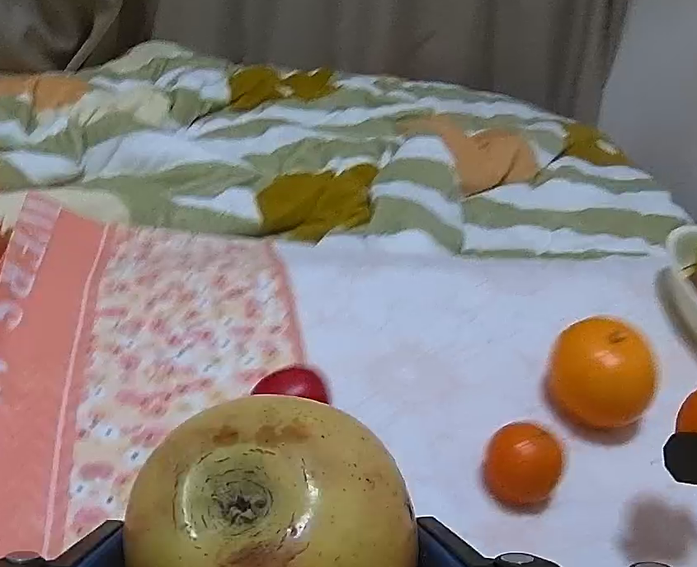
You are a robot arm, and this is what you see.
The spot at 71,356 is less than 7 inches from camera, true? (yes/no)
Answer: no
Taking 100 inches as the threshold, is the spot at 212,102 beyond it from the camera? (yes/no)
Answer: no
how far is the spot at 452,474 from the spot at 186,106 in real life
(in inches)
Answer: 36.0
